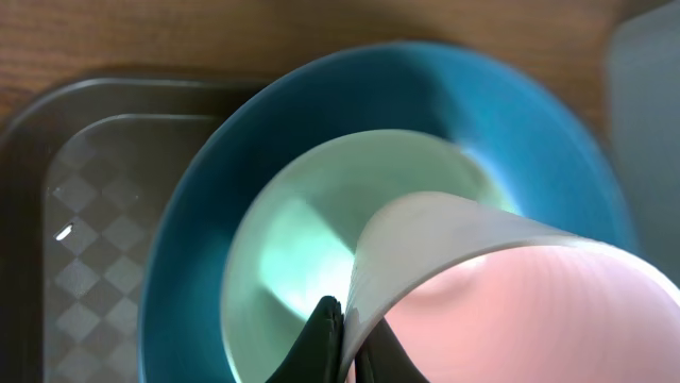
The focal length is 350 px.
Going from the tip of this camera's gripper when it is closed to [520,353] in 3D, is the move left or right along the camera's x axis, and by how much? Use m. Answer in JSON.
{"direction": "right", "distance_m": 0.060}

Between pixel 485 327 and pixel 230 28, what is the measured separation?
170mm

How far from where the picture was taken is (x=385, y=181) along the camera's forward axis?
15.8cm

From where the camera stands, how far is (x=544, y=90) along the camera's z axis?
21.1 centimetres

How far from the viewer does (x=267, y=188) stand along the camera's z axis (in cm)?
13.5

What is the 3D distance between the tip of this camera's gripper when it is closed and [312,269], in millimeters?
64

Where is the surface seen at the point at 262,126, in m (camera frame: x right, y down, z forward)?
(-0.028, -0.023, 0.121)

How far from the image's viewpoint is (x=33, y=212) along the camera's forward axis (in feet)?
0.45

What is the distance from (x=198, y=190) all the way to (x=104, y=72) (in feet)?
0.27

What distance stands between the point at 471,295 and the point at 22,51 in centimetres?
20.8

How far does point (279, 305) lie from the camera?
0.499 ft

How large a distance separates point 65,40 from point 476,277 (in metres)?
0.20

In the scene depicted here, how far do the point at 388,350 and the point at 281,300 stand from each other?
98 millimetres

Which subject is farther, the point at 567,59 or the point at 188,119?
the point at 567,59

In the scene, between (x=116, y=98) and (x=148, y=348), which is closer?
(x=148, y=348)

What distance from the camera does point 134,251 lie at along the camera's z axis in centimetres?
14.7

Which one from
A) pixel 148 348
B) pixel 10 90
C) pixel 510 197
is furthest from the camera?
pixel 510 197

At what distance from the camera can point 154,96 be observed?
0.488 feet

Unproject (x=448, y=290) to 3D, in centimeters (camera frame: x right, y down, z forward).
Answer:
(4.4, 4.1, 14.2)

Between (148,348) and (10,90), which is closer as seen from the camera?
(148,348)

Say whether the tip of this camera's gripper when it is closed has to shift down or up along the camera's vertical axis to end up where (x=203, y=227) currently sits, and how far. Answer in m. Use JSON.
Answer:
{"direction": "up", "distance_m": 0.022}

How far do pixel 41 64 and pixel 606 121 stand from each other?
30.8 centimetres

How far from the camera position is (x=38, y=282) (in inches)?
5.38

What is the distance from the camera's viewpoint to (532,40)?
210 mm

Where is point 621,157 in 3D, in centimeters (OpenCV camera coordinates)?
(17.6, -2.2, 21.6)

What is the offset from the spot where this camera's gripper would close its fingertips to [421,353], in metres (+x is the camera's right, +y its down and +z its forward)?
(0.030, 0.027, 0.033)

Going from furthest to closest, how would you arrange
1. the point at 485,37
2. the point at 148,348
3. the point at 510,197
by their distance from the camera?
the point at 485,37 → the point at 510,197 → the point at 148,348
